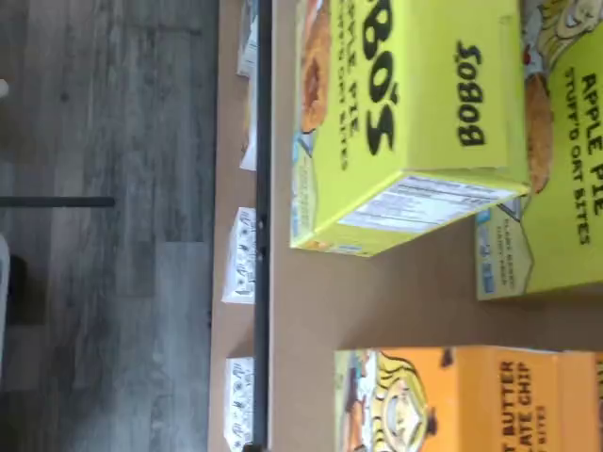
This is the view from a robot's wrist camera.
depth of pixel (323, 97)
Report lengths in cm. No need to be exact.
27 cm

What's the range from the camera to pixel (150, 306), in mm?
996 mm

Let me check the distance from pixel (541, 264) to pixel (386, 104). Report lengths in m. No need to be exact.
0.14 m

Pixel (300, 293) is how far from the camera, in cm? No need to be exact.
32 cm

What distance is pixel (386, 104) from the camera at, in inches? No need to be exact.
8 in

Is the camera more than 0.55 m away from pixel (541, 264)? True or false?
false

